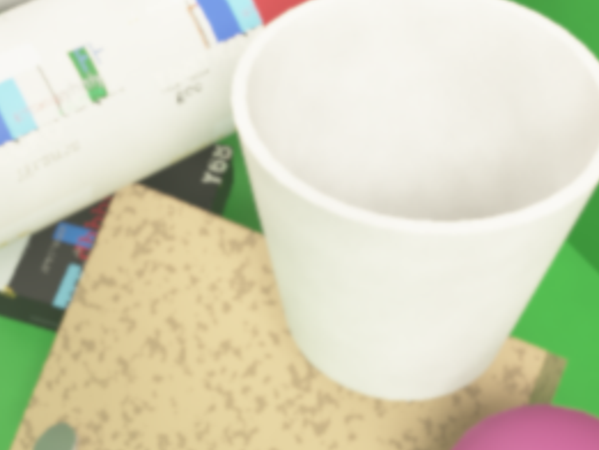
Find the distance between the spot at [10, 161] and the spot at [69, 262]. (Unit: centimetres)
10.7 centimetres
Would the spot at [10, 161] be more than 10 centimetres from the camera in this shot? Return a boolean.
true
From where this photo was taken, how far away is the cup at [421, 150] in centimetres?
31.0 centimetres
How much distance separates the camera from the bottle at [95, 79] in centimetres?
30.8 centimetres
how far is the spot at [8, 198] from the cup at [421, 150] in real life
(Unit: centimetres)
12.1 centimetres
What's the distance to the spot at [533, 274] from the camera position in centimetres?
25.4 centimetres
